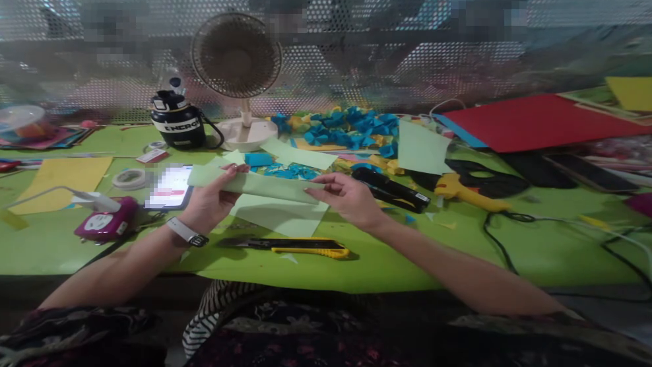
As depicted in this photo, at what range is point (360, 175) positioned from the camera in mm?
436

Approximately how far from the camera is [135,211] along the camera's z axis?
0.30 meters

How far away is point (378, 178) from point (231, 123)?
45.2cm

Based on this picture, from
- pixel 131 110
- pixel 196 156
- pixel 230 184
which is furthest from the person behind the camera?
pixel 131 110

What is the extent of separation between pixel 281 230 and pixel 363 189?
0.16 meters

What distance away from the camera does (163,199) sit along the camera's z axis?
32.2 cm

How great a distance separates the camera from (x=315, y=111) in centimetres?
68.8

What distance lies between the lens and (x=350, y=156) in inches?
22.24

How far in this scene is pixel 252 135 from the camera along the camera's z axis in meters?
0.53

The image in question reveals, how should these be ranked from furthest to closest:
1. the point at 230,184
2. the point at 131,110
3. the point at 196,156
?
the point at 131,110 > the point at 196,156 > the point at 230,184

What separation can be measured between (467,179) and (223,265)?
547 mm

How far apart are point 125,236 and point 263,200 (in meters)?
0.25

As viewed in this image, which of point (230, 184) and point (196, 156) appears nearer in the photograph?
point (230, 184)

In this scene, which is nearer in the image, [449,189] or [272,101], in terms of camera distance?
[449,189]

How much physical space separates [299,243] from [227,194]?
0.495ft

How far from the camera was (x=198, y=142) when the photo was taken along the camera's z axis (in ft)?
1.55

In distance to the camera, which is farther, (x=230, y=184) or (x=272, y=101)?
(x=272, y=101)

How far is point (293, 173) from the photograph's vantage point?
0.47 m

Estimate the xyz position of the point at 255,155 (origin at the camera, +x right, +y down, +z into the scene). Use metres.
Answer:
(-0.170, -0.091, 0.482)

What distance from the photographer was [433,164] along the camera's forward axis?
1.736 feet

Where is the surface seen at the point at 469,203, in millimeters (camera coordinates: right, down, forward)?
(256, 51, 473)

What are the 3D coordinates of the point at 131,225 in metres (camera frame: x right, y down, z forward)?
(-0.332, 0.098, 0.279)

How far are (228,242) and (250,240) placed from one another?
38 mm
